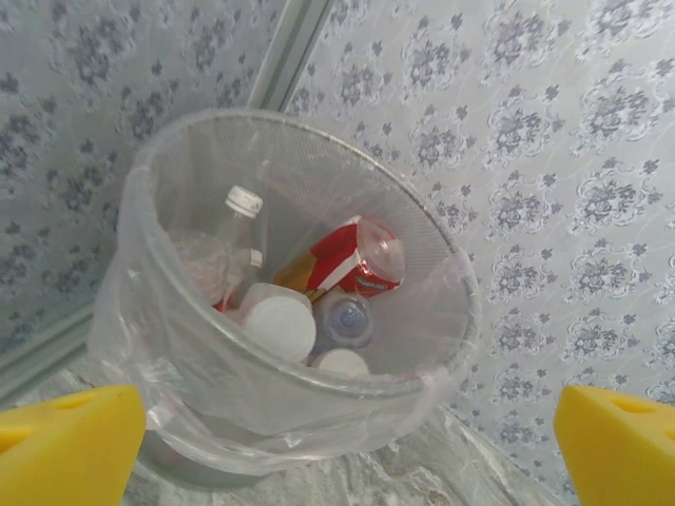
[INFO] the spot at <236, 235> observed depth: 39.7 cm
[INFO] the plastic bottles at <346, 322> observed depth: 35.8 cm
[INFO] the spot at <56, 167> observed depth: 32.5 cm
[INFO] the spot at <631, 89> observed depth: 36.9 cm
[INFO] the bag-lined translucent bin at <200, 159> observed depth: 32.9 cm
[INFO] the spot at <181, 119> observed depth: 29.3 cm
